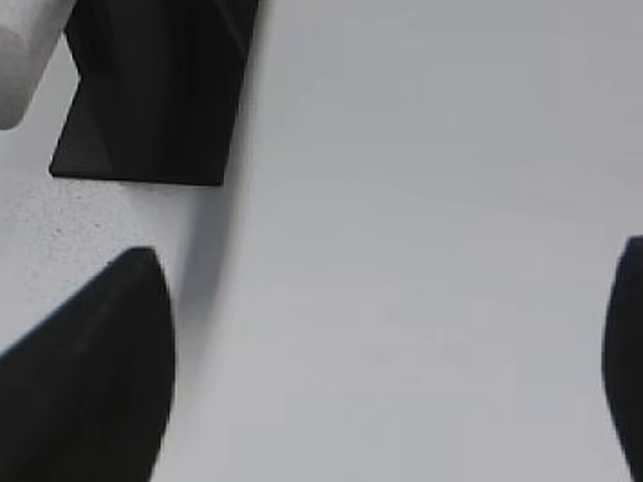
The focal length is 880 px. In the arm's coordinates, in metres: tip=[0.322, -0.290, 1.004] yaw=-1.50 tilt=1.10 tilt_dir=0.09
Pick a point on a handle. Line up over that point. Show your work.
Handle: at (29, 9)
Going straight down, the gripper lands: below the picture
Offset right in the picture ≈ -0.108 m
Offset up in the picture ≈ 0.141 m
Picture right, in the arm's axes = (cos(yaw), sin(yaw)) = (cos(-1.50), sin(-1.50)) = (0.071, -0.997)
Picture up, in the arm's axes = (-sin(yaw), cos(yaw)) = (0.997, 0.071)
Move = offset right * picture right + offset up * picture up = -0.108 * (0.071, -0.997) + 0.141 * (0.997, 0.071) = (0.133, 0.118) m
Target = tip + move = (0.322, -0.290) + (0.133, 0.118) = (0.455, -0.172) m
Length of the move = sqrt(0.133^2 + 0.118^2) = 0.178 m
Lined up already (within 0.02 m)? 0.178 >= 0.02, so no
